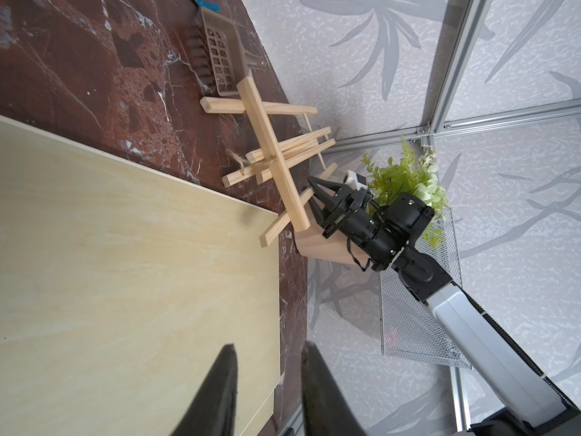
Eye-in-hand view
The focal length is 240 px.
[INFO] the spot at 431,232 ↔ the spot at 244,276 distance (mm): 453
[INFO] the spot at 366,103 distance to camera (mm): 722
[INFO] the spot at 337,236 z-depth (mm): 579
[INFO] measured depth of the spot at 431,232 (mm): 589
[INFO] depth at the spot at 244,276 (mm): 359
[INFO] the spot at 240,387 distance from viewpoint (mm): 332
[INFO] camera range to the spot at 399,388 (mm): 686
